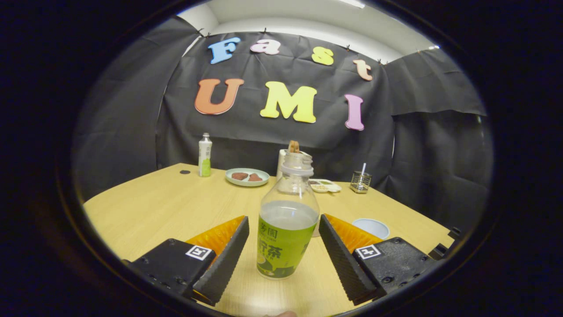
<question>Which one is more in the foreground, the surface at (348, 175) or the green label at pixel (285, 245)?</question>
<answer>the green label at pixel (285, 245)</answer>
<question>How far away from the viewer does the surface at (215, 152) sit, in millimeters? Spell it out.</question>
<answer>seven hundred seventy-seven millimetres</answer>
<question>Tell me if the surface at (321, 156) is beyond 2000 millimetres from the camera. Reply YES or NO.</question>
<answer>NO</answer>
<question>Roughly how far is the green label at pixel (285, 245) from the surface at (321, 156) in the actual scene, in millimeters? Spell it out.</question>
<answer>eight hundred twelve millimetres</answer>
<question>how far apart the surface at (207, 181) and the surface at (339, 156)
(in millimeters) Spell it out.</question>
<answer>seven hundred eighty-five millimetres</answer>
<question>Where along the depth axis is the surface at (207, 181), counting from the camera, in millimeters? Spell it out.</question>
<answer>five hundred twenty-seven millimetres</answer>
<question>how far away is the surface at (400, 196) from the surface at (368, 189)
(in millimeters) Spell it out.</question>
<answer>four hundred thirty-five millimetres</answer>
<question>I need the actual distance from the surface at (348, 175) to the surface at (215, 152), not the on-screen one. (in millimeters) Spell it out.</question>
<answer>eight hundred eighty-eight millimetres</answer>
